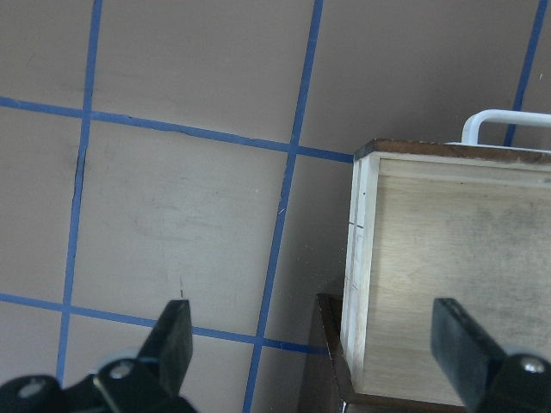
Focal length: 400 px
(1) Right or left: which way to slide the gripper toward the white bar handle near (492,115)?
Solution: Pretty sure it's right.
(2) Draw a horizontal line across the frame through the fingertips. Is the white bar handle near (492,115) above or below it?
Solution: In the frame, the white bar handle near (492,115) is above the fingertips.
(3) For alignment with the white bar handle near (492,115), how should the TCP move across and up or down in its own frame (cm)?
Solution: The gripper should go 17.4 centimeters right and 7.5 centimeters up.
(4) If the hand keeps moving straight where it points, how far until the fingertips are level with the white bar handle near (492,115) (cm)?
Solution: Around 22.8 centimeters to go.
